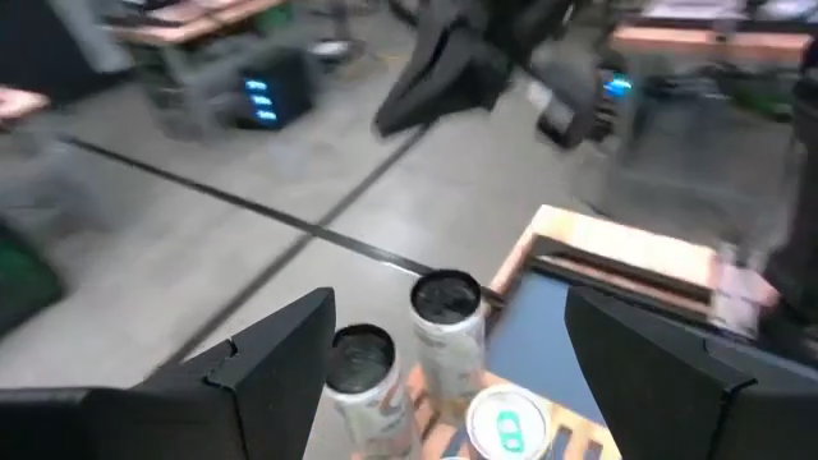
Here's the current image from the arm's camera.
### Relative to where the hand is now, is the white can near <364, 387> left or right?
left

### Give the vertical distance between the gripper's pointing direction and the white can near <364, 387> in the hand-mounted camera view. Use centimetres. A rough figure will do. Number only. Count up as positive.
-14

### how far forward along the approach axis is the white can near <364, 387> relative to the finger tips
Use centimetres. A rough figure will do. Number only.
13

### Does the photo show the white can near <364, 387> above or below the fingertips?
below

